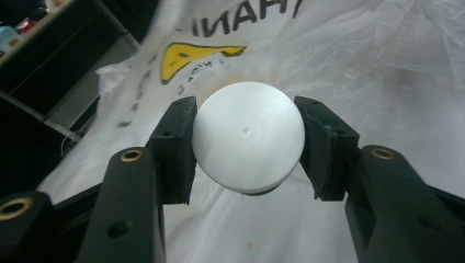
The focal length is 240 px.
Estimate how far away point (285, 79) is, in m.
0.28
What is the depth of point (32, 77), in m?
1.28
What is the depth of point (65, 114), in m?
1.43
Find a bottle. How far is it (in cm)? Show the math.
Pixel: (248, 137)
Opposite edges: (209, 176), (288, 97)
Apparent span = sqrt((288 - 209)**2 + (176 - 97)**2) = 112 px
True span ~ 4.5 cm
Distance = focal length * true span / apparent span = 240 * 4.5 / 112 = 9.6 cm
